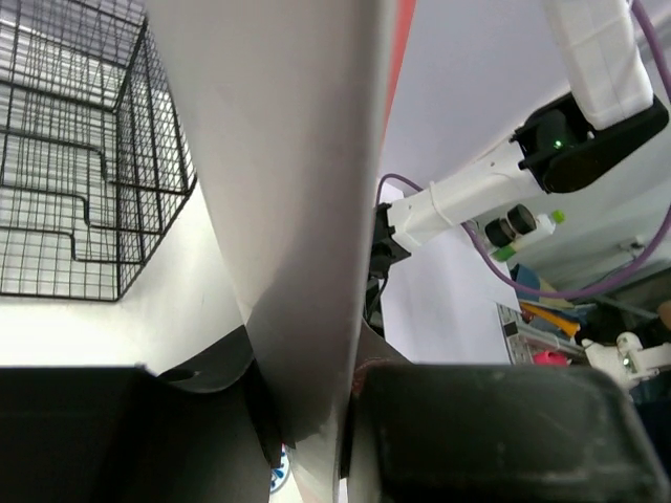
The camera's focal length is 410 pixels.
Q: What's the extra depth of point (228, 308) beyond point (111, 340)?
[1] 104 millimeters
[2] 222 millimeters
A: 1
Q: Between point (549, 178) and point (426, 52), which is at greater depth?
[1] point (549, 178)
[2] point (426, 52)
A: 2
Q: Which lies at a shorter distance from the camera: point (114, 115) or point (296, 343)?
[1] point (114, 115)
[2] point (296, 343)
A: 2
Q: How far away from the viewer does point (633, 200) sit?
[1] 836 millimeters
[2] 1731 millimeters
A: 2
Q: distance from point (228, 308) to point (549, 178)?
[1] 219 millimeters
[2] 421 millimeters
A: 2
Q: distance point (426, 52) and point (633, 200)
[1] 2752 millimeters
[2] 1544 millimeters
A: 2
